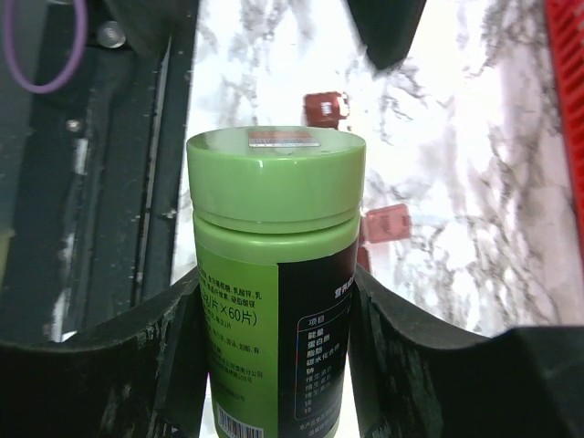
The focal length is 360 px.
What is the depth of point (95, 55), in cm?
36.4
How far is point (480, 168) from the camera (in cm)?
33.3
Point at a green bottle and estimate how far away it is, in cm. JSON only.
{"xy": [276, 191], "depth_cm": 7.9}
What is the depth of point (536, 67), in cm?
34.6
